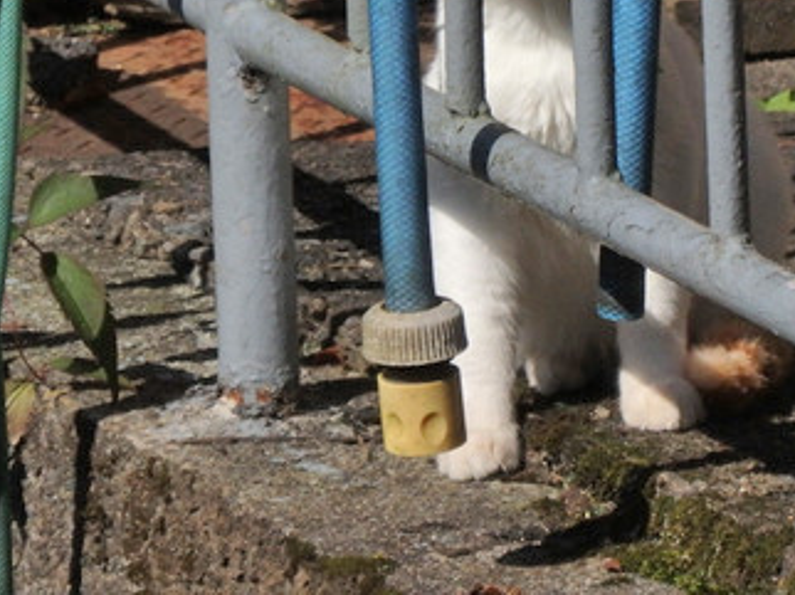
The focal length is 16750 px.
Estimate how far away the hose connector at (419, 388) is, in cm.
655.8
